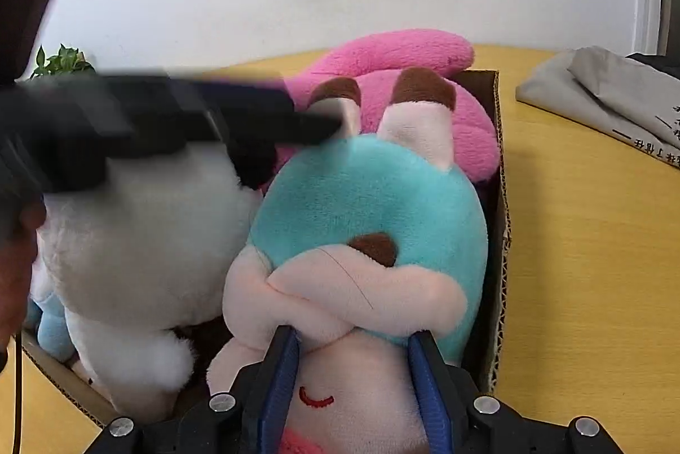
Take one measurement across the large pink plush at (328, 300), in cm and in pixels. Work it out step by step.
Real span ≈ 9.6 cm
Edges: (224, 288), (474, 318)
Span in pixels = √((474 - 224)² + (318 - 288)²) = 252 px
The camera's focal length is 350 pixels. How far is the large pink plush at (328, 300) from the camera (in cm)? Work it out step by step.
Distance = focal length × real span / span in pixels = 350 × 9.6 / 252 = 13.3 cm
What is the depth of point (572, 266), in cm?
22.1
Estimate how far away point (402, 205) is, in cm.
11.9
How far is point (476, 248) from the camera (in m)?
0.125
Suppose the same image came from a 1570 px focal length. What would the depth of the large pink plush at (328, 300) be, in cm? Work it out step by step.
Distance = focal length × real span / span in pixels = 1570 × 9.6 / 252 = 59.8 cm
